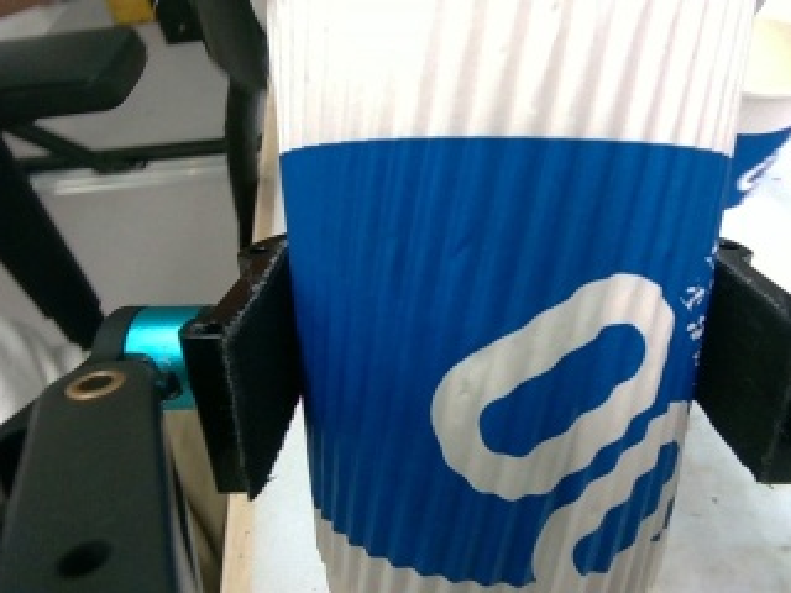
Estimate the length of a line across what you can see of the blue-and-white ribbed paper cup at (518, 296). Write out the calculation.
Actual size ≈ 6.1 cm
Edge pixels: (295, 296), (705, 296)
Size in the image = 705 - 295 = 410 px
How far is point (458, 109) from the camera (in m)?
0.061
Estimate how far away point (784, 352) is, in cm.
7.5
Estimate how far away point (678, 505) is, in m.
0.208
